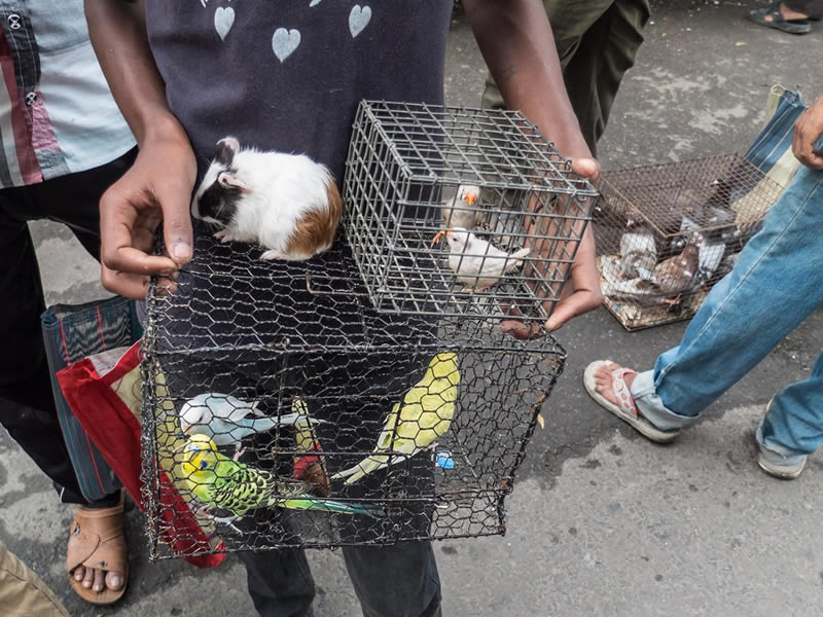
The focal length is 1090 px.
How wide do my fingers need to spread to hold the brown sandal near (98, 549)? 0.11 metres
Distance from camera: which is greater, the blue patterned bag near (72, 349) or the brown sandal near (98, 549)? the brown sandal
